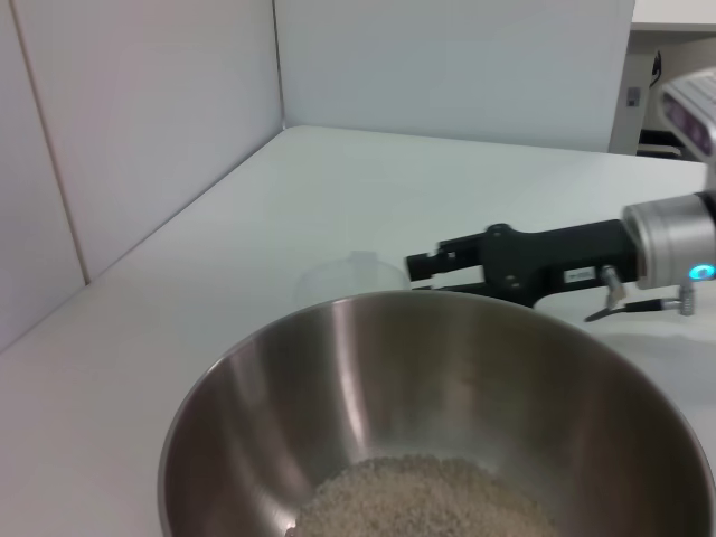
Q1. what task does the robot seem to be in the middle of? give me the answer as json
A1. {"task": "possibly scooping or pouring the grainy stuff, though nothing is clearly being moved yet"}

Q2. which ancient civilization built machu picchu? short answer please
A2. the inca

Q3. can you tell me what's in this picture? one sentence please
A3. a shiny metal bowl with some beige grainy material in it sits in front of a white surface with pale panels behind, and a black and silver robot arm with a gripper reaches in from the right.

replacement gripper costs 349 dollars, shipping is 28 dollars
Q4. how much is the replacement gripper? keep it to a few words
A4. 349 dollars

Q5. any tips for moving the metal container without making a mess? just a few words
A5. keep it level and move slowly

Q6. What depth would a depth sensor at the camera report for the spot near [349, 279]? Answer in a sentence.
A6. It's about 56.5 cm away.

